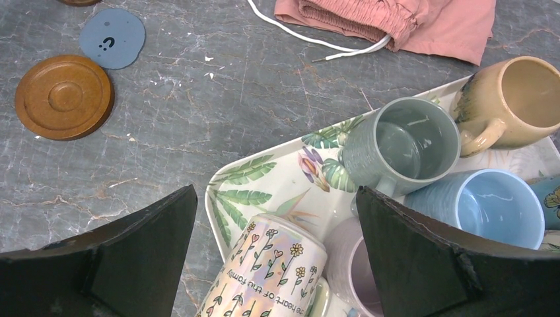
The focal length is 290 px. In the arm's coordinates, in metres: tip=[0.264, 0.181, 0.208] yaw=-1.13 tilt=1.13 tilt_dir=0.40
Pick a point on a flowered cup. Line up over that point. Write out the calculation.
Flowered cup: pixel (271, 271)
Going straight down, the gripper lands at: (264, 213)
Gap right in the image ≈ 0.003 m
Gap up in the image ≈ -0.053 m
Image right, in the arm's axes = (cos(yaw), sin(yaw)) = (cos(-1.13), sin(-1.13)) = (0.427, -0.904)
Image up, in the arm's axes = (-sin(yaw), cos(yaw)) = (0.904, 0.427)
Move = gap right · image right + gap up · image up = 0.003 · (0.427, -0.904) + (-0.053) · (0.904, 0.427) = (-0.047, -0.025) m
New position = tip + move = (0.264, 0.181) + (-0.047, -0.025) = (0.217, 0.156) m
Distance to move = √((-0.047)² + (-0.025)²) = 0.053 m
Already lined up (within 0.02 m)? 0.053 ≥ 0.02, so no
